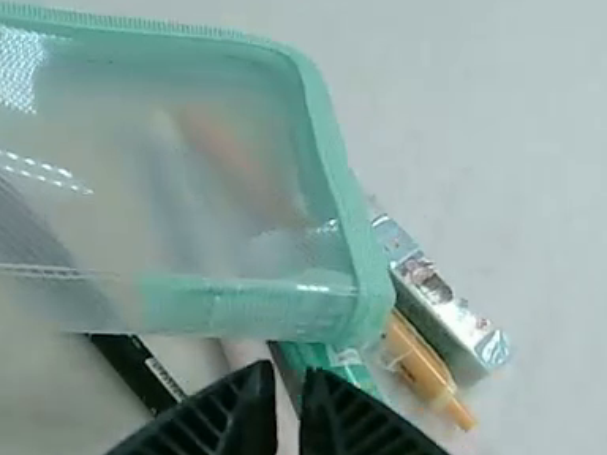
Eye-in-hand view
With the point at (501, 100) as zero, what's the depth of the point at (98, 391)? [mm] approximately -82 millimeters
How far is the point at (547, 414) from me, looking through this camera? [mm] approximately 207 millimeters
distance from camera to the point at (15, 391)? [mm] approximately 188 millimeters
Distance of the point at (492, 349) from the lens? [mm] approximately 212 millimeters
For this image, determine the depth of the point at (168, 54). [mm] approximately 232 millimeters
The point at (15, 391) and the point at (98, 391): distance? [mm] approximately 21 millimeters
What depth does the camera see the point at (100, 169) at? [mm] approximately 216 millimeters
